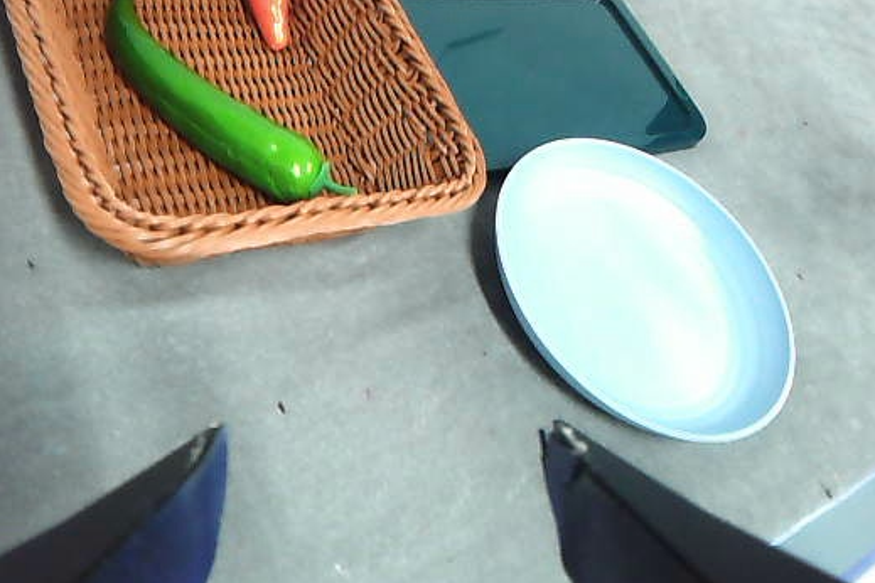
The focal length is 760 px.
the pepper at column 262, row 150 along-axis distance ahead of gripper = 0.243 m
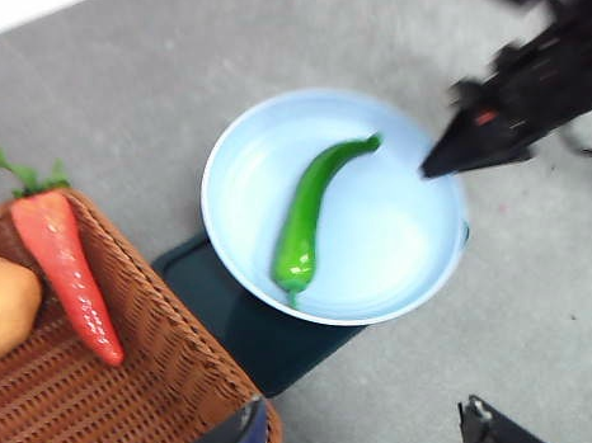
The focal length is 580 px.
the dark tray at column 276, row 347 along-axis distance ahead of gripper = 0.314 m
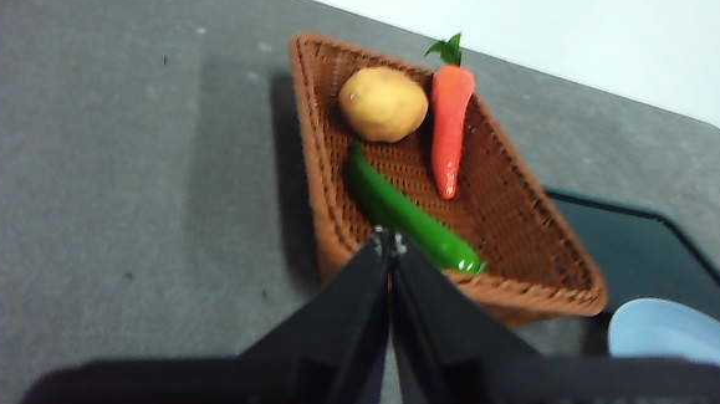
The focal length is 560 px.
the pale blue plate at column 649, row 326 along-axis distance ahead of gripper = 0.246 m
